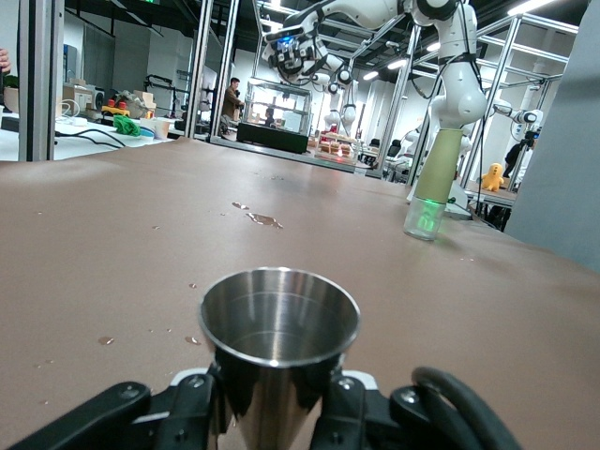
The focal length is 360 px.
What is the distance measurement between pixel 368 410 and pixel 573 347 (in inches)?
16.56

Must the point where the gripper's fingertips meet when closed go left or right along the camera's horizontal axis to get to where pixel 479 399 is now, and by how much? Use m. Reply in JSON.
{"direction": "right", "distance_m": 0.056}

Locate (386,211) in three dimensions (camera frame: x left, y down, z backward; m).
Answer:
(-0.236, -0.050, -1.024)

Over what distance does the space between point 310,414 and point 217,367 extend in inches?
5.10

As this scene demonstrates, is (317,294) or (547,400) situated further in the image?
(547,400)

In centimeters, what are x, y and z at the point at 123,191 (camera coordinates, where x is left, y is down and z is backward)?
(31.6, -6.6, -63.7)

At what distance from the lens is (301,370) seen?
0.106m

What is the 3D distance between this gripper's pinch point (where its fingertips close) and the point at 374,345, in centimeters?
18.2

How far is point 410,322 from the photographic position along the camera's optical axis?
385 mm

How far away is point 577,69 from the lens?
5.652 ft

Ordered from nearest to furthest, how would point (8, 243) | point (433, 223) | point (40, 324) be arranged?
1. point (40, 324)
2. point (8, 243)
3. point (433, 223)

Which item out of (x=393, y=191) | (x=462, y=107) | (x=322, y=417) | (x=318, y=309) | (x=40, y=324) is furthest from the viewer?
(x=393, y=191)

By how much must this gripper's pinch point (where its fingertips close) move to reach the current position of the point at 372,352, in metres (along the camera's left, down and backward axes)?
(-0.071, 0.044, -0.150)

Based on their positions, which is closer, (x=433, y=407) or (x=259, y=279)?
(x=433, y=407)

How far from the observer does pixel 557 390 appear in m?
0.316

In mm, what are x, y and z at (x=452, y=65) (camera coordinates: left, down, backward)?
(-441, -484, -1065)

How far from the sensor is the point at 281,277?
0.479 ft

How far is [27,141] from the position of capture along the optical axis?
2.089 ft

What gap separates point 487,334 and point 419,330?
0.086 metres

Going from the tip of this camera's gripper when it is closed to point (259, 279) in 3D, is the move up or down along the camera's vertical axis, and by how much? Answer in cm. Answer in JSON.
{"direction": "up", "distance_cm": 4.2}

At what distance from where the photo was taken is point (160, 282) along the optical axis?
352 mm

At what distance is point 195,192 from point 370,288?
450 mm

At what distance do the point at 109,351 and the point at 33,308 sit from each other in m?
0.080

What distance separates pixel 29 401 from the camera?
19.5 centimetres

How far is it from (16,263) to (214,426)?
1.041ft

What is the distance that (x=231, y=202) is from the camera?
0.723 m

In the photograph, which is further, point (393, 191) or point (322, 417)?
point (393, 191)
